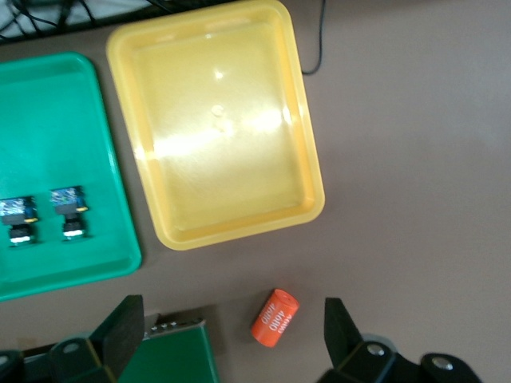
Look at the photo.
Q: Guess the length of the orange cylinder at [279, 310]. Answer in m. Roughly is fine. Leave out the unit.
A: 0.09
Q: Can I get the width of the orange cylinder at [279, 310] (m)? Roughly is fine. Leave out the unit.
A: 0.05
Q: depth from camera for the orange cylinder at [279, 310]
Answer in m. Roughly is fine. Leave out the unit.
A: 0.49
